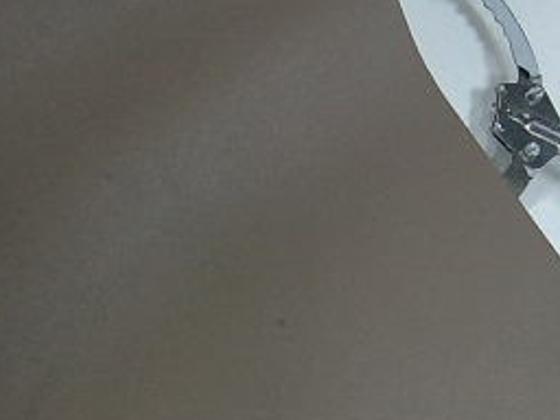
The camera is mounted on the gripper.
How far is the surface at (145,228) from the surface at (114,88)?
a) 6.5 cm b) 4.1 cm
b
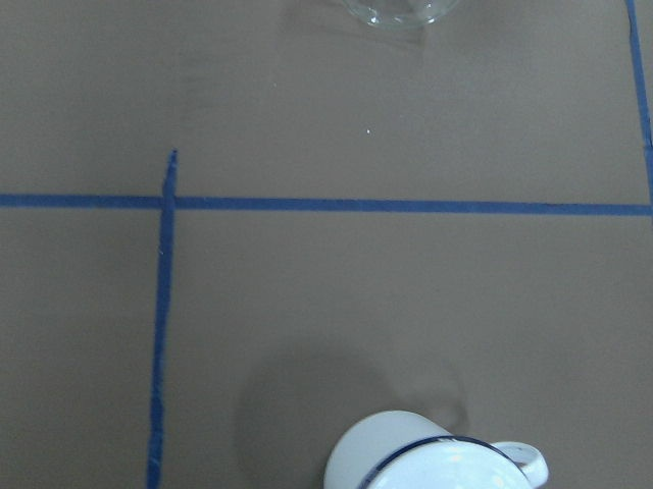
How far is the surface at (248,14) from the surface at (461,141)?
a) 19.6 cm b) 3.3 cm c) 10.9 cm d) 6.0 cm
a
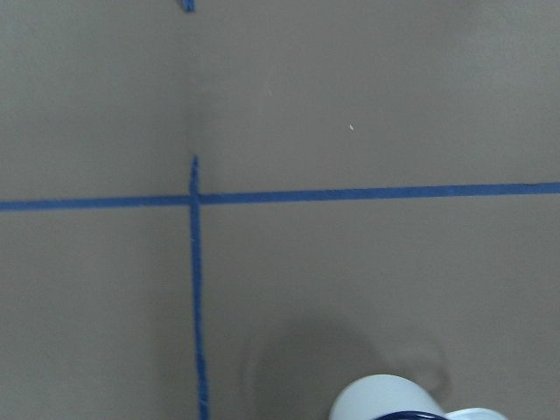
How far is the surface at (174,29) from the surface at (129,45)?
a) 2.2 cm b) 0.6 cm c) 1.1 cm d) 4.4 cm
d
